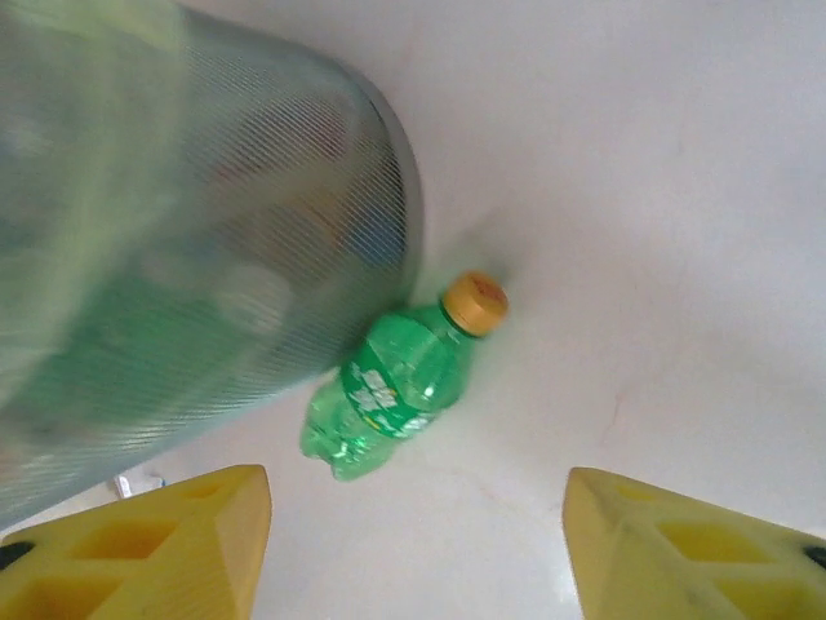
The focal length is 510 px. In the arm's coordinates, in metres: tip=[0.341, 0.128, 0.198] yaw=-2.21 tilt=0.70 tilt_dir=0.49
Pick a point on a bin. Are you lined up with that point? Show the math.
Bin: at (194, 246)
Where the gripper would land if lowered straight down: (651, 324)
Error right in the picture ~ -0.120 m
Error up in the picture ~ 0.039 m
Picture right, in the arm's axes = (cos(yaw), sin(yaw)) = (cos(-2.21), sin(-2.21)) = (-0.597, -0.803)
Picture up, in the arm's axes = (-sin(yaw), cos(yaw)) = (0.803, -0.597)
Move = error right * picture right + error up * picture up = -0.120 * (-0.597, -0.803) + 0.039 * (0.803, -0.597) = (0.103, 0.073) m
New position = tip + move = (0.341, 0.128) + (0.103, 0.073) = (0.444, 0.201) m
Length of the move = sqrt(0.103**2 + 0.073**2) = 0.126 m
Lined up (within 0.02 m)? 0.126 >= 0.02, so no
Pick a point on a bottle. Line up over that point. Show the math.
Bottle: at (394, 382)
Where the gripper would land if lowered straight down: (651, 324)
Error right in the picture ~ -0.107 m
Error up in the picture ~ -0.035 m
Picture right, in the arm's axes = (cos(yaw), sin(yaw)) = (cos(-2.21), sin(-2.21)) = (-0.597, -0.803)
Picture up, in the arm's axes = (-sin(yaw), cos(yaw)) = (0.803, -0.597)
Move = error right * picture right + error up * picture up = -0.107 * (-0.597, -0.803) + (-0.035) * (0.803, -0.597) = (0.036, 0.107) m
New position = tip + move = (0.341, 0.128) + (0.036, 0.107) = (0.377, 0.235) m
Length of the move = sqrt(0.036**2 + 0.107**2) = 0.113 m
Lined up before the move (within 0.02 m)? 0.113 >= 0.02, so no
